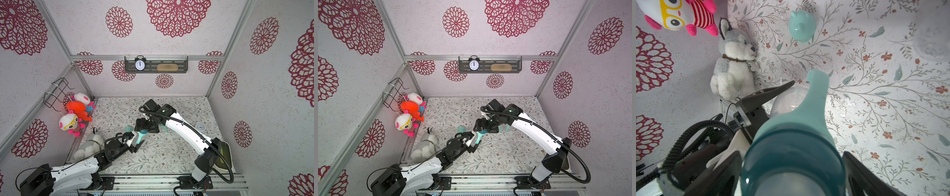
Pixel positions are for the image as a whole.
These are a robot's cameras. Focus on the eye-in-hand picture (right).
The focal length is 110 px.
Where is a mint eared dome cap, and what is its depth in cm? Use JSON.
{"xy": [802, 25], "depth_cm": 26.1}
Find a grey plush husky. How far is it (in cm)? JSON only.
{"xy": [734, 65], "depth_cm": 37.1}
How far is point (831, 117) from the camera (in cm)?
32.2
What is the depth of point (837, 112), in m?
0.310
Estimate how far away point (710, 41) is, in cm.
51.9
